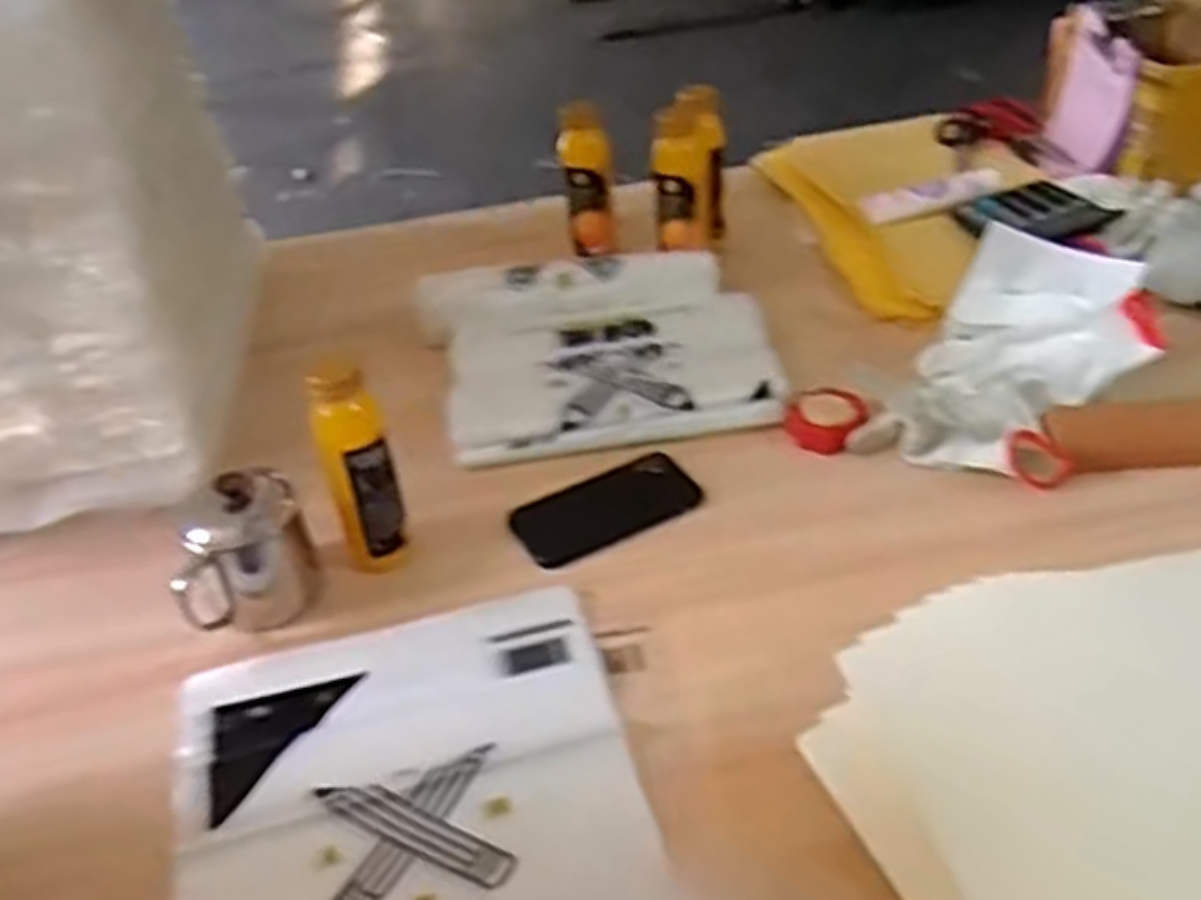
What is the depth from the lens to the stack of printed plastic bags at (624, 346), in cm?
103.6
